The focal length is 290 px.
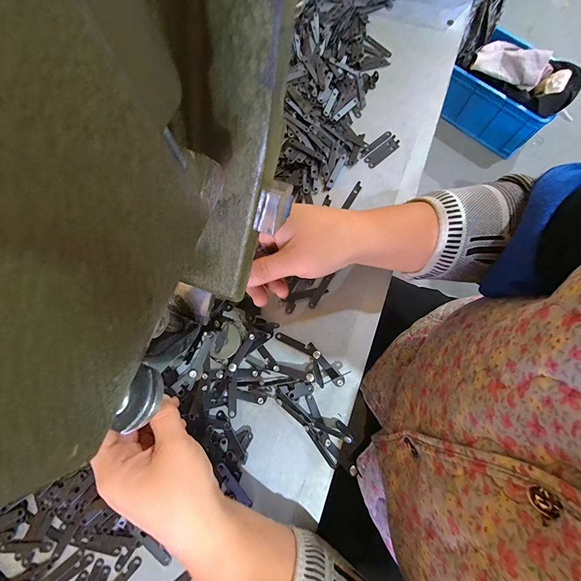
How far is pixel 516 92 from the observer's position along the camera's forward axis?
3.691 ft

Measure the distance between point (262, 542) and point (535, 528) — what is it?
180 mm

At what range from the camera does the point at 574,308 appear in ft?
0.55

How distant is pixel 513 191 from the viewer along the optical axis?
27.1 centimetres

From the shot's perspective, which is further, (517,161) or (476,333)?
(517,161)

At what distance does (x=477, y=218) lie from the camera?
0.26 metres

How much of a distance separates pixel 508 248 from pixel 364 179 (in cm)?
17.7

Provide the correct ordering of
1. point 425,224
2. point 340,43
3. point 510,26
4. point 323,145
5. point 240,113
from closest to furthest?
point 240,113
point 425,224
point 323,145
point 340,43
point 510,26

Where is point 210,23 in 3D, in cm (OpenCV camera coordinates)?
(-2.5, -8.4, 9.2)

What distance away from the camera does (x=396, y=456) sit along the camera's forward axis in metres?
0.28

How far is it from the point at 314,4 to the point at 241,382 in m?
0.54

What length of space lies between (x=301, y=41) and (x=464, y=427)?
50.1cm

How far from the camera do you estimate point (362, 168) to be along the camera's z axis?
1.218ft

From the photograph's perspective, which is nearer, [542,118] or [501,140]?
[542,118]

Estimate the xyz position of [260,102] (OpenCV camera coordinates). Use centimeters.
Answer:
(-1.0, -6.5, 10.0)

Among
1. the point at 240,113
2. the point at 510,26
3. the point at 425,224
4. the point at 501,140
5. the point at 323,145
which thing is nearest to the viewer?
the point at 240,113

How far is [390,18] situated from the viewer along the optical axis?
437 millimetres

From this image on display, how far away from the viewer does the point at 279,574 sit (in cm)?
21.3

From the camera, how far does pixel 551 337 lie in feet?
0.57

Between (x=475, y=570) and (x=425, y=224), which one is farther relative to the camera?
(x=425, y=224)

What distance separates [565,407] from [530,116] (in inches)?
56.58

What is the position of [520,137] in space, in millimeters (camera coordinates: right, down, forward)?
(938, -624, 1181)

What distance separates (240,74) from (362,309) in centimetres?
26.5
